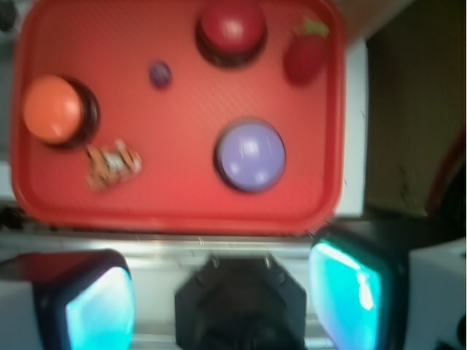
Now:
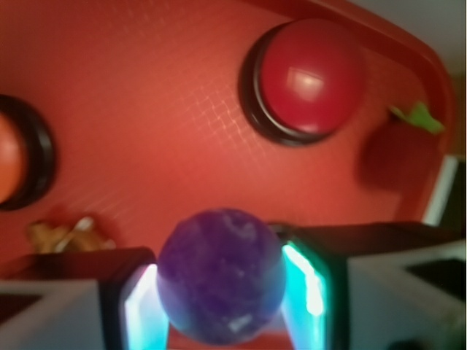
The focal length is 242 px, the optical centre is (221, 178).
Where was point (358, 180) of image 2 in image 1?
[289, 82]
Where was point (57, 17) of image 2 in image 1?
[84, 32]
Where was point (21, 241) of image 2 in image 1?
[80, 173]
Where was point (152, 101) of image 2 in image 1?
[147, 64]
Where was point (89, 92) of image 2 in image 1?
[110, 68]
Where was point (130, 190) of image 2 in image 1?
[144, 121]
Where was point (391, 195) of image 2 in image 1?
[317, 87]
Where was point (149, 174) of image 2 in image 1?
[154, 108]
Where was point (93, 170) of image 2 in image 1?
[120, 113]
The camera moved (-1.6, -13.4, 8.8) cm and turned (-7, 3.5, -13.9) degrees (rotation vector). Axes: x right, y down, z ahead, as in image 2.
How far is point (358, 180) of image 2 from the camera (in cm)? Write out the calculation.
Match in image 1: (289, 82)
Lens distortion: small
Corrected for the turn = (289, 82) rotated by (7, -3.5, 13.9) degrees = (302, 67)
Parallax in y = 67 - 180 = -113 px
Pixels from centre = 67 - 178 = -111 px
Depth = (focal length × move down - pixels from centre × move ahead) / parallax = (242 × (-13.4) - (-111) × 8.8) / (-113) = (-3242.8 - (-976.8)) / (-113) = -2266 / (-113) = 20.1 cm
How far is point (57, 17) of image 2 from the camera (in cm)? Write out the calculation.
Match in image 1: (84, 32)
Lens distortion: too large to triangulate
Depth ≈ 15.2 cm
